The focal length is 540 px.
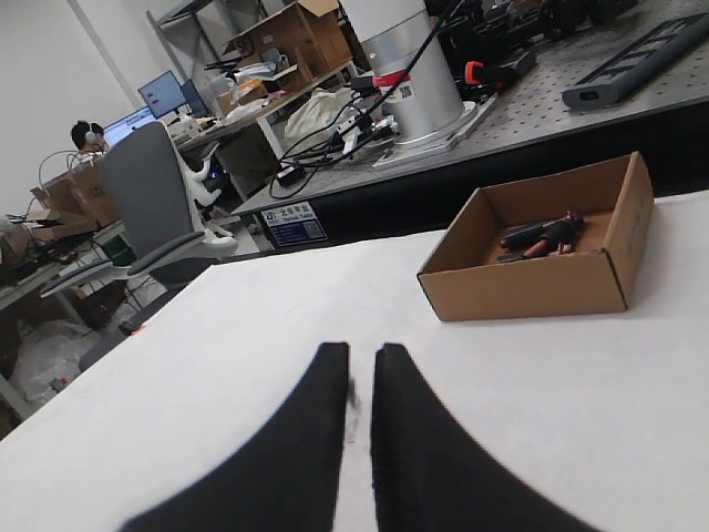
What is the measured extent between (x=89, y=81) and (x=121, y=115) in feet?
0.763

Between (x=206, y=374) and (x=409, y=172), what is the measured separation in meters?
0.328

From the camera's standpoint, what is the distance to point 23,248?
1882 millimetres

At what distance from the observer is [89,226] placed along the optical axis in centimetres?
195.3

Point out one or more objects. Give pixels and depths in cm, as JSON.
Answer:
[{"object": "box", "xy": [532, 288], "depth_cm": 39.4}]

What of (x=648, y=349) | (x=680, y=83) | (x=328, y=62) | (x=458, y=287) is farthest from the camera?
(x=328, y=62)

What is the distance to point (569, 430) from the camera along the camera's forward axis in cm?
30.9

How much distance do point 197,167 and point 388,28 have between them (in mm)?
2245

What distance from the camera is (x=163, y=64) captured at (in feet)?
10.748

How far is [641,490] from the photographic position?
26.0 centimetres

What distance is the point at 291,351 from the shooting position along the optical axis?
1.769ft

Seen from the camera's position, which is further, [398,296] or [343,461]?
[398,296]

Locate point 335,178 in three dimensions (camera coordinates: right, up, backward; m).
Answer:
(-0.048, 0.087, -0.768)

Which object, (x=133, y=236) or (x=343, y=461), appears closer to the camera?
(x=343, y=461)

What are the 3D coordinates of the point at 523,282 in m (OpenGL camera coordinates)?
(0.112, -0.030, -0.394)

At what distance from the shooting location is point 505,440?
32.3cm

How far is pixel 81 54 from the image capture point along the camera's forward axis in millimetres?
2984

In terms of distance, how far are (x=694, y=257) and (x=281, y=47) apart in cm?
248.4
